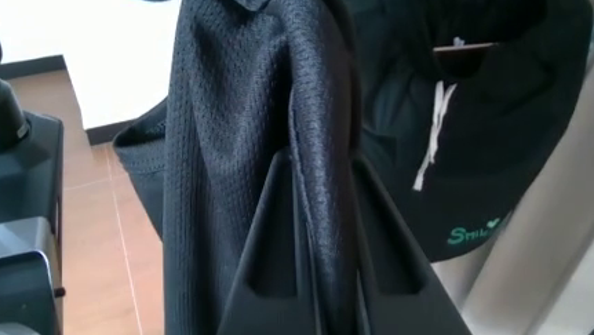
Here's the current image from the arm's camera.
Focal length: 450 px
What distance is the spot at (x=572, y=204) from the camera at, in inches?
29.0 inches
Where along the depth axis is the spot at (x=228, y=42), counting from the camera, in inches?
5.2 inches
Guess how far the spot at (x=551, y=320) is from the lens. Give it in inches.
33.8 inches
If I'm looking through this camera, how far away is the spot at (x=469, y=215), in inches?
28.7 inches
